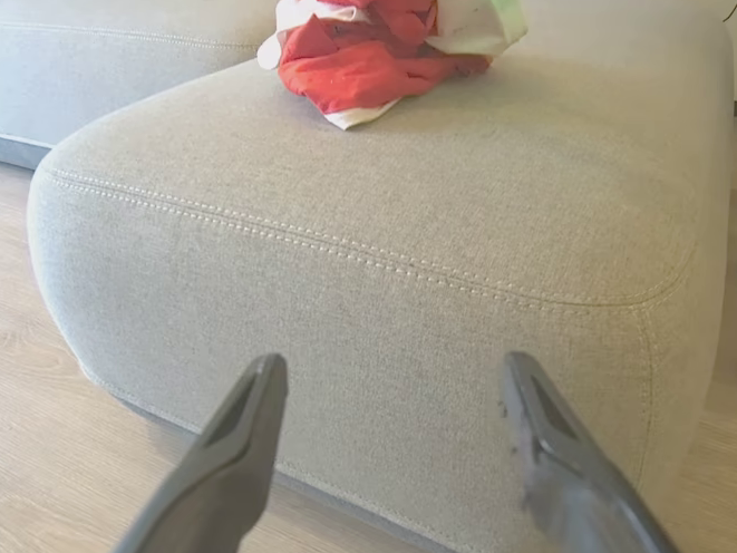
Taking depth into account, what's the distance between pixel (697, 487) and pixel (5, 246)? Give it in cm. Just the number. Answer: 116.5
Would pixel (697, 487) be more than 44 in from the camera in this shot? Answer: No.
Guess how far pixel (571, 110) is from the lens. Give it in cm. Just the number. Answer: 43.2
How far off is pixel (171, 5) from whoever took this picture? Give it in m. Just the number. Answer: 0.980
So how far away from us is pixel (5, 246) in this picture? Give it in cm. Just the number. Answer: 104.1
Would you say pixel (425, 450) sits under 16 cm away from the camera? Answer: No.
